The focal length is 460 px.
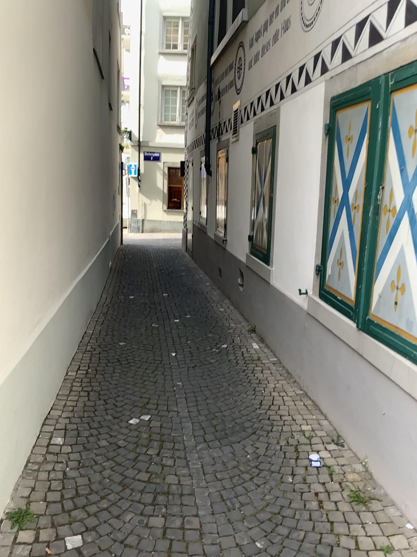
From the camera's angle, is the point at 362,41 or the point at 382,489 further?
the point at 362,41

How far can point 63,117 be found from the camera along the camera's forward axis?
3848 millimetres

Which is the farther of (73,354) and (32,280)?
(73,354)

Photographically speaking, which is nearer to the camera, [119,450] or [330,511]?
[330,511]

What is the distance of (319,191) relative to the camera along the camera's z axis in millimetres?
3613

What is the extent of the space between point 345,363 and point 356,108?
1.68 metres

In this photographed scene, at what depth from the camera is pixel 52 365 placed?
3586 millimetres

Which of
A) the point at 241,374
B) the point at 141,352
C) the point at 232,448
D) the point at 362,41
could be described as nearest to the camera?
the point at 362,41

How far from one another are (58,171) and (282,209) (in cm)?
217

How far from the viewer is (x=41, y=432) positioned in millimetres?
3143

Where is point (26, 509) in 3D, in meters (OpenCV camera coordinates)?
(-0.94, 1.23, 2.40)

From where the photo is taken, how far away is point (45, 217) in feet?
10.9

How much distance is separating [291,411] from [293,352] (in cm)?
78

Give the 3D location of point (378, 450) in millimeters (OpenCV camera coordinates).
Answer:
(987, 1030, 2676)

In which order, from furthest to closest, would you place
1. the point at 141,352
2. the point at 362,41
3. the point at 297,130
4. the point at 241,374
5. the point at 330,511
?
1. the point at 141,352
2. the point at 241,374
3. the point at 297,130
4. the point at 362,41
5. the point at 330,511

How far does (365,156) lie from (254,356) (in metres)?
2.68

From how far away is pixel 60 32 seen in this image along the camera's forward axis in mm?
3668

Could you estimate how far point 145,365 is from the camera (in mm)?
4648

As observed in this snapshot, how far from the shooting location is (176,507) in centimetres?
254

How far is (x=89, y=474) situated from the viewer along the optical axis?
2.76 m

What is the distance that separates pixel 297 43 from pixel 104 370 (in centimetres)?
351

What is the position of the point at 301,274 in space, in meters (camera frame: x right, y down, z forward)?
(0.84, 0.02, 4.10)

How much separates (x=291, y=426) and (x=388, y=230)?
5.38 ft
